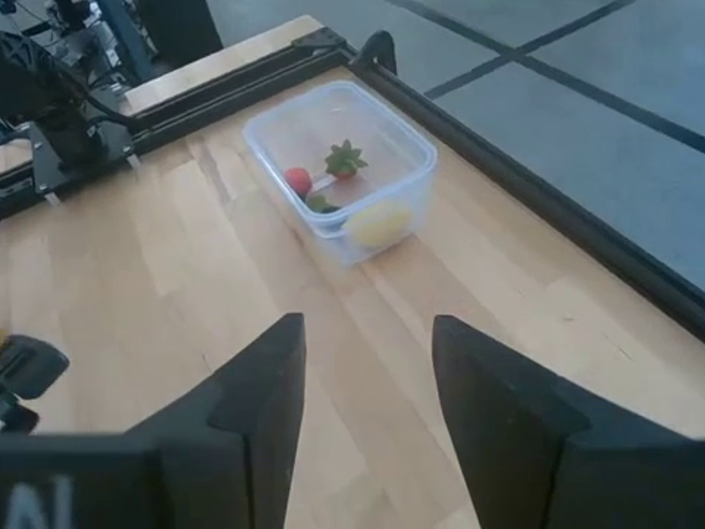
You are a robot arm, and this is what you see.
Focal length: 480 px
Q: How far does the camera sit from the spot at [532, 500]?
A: 0.067 meters.
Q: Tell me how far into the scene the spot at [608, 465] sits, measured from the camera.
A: 0.052 meters.
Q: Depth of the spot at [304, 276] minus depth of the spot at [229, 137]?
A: -0.170 meters.
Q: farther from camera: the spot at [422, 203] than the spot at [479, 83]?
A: No.
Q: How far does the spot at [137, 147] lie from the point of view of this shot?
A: 0.603 meters.
